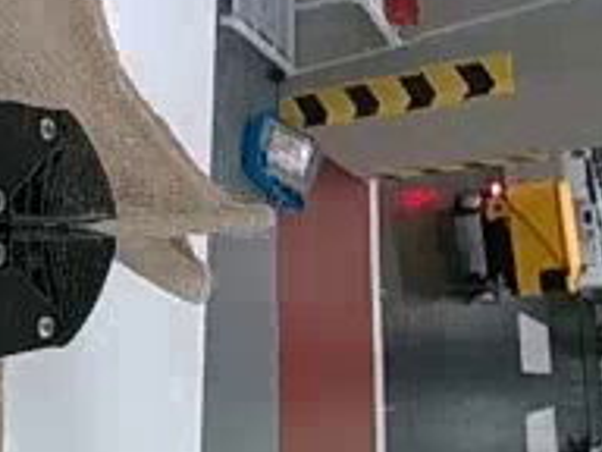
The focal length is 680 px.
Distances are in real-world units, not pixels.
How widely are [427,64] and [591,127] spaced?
70.3 cm

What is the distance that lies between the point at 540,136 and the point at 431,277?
1.645 meters

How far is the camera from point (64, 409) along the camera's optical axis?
13.87 inches

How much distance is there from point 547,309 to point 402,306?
5200 millimetres

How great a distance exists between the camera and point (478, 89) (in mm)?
2081

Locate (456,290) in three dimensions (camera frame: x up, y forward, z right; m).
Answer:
(-0.425, 4.449, 1.030)

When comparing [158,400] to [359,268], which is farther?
[359,268]

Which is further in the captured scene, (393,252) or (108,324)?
(393,252)

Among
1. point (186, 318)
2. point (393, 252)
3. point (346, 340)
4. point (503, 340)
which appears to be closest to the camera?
point (186, 318)

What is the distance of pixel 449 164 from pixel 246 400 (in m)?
1.288

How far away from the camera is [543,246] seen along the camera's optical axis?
4.370 m

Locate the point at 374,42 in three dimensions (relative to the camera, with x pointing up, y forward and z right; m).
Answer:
(0.600, 2.213, 0.244)

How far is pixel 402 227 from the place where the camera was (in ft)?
11.803

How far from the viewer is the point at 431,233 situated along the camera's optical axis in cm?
408.4

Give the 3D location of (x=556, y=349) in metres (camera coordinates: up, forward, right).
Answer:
(-1.552, 8.333, 3.204)

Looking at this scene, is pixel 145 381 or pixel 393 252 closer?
pixel 145 381

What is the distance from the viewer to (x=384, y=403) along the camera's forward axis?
3125mm

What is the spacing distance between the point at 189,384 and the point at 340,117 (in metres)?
1.939

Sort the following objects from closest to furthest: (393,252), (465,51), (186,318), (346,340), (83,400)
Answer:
1. (83,400)
2. (186,318)
3. (465,51)
4. (346,340)
5. (393,252)

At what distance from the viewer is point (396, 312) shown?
3395mm

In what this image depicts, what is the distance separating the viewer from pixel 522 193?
4.420 metres

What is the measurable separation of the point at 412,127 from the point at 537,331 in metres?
5.499

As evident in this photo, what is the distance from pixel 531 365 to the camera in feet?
22.121
